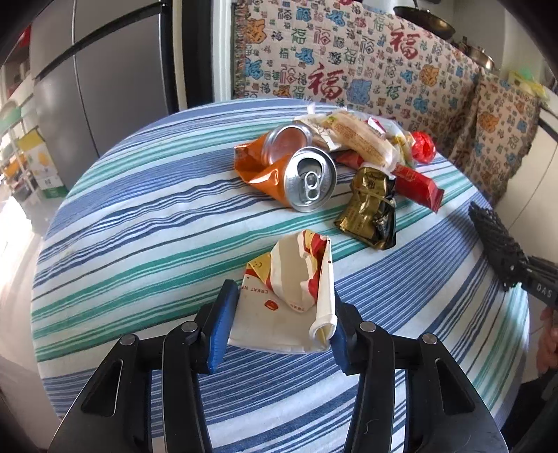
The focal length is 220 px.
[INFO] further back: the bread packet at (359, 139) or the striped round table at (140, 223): the bread packet
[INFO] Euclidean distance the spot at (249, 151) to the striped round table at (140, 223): 11.2 cm
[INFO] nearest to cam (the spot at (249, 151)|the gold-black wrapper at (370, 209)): the gold-black wrapper at (370, 209)
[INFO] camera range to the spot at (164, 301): 11.1 cm
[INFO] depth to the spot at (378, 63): 46.1 cm
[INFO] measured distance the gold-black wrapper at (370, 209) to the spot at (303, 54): 58.7 cm
